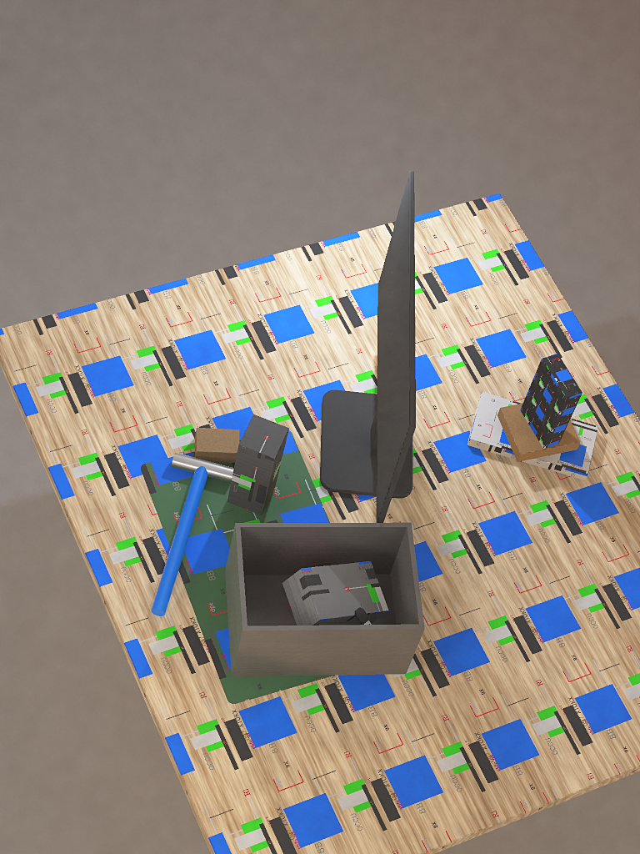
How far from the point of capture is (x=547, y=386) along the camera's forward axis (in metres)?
3.388

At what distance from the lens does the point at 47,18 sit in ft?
16.963

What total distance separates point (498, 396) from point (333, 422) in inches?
12.69

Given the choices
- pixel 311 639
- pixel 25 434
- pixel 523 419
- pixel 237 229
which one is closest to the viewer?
pixel 311 639

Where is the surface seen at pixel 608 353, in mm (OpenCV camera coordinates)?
(735, -188, 4817)

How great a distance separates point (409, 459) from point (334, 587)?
402 millimetres

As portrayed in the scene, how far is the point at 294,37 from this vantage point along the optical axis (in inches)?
207.37

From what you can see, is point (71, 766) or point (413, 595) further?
point (71, 766)

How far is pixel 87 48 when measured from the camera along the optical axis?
5.131 meters

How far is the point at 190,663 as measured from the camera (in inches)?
125.57

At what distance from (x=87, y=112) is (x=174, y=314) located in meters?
1.593

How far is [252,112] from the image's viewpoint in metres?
5.092

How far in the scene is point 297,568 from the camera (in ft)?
10.788

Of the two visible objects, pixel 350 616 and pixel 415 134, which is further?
pixel 415 134

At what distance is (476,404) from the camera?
3568 mm

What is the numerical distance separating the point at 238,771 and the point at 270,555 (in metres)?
0.375

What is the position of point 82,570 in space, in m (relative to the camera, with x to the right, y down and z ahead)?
(-0.534, 0.322, 4.263)
